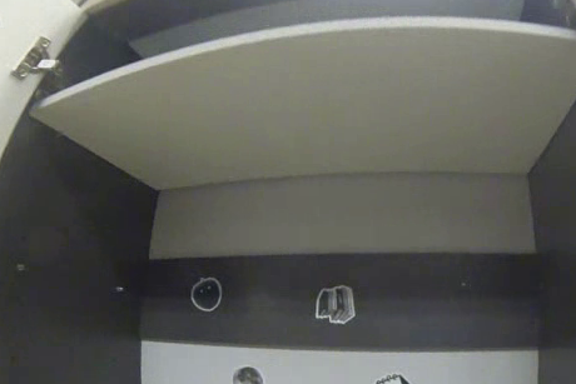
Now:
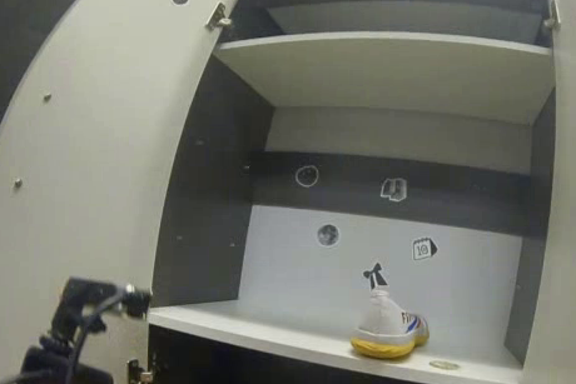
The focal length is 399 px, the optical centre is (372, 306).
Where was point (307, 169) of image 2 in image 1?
[205, 284]
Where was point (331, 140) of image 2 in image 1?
[234, 233]
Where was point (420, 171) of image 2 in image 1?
[370, 271]
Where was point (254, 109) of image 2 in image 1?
[120, 197]
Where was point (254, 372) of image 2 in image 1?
out of view
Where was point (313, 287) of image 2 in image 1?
out of view
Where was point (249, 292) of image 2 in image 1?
out of view
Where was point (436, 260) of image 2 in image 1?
out of view
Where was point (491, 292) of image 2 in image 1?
out of view
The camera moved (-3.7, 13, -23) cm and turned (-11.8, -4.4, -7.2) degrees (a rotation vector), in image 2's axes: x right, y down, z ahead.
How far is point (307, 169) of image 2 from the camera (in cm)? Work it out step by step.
Match in image 1: (205, 284)
Lens distortion: too large to triangulate
Depth by eye ≈ 67.4 cm
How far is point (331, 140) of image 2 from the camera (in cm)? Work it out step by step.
Match in image 1: (234, 233)
Lens distortion: too large to triangulate
Depth by eye ≈ 66.1 cm
